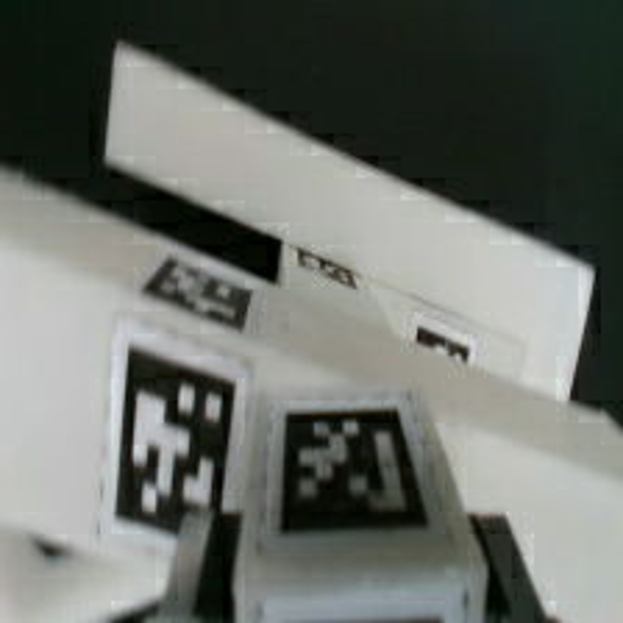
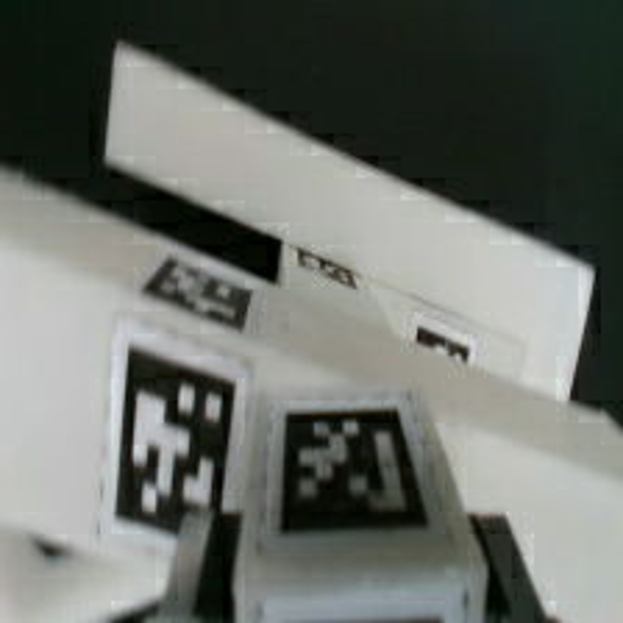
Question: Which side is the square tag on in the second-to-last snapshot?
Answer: left

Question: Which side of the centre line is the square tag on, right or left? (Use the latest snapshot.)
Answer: left

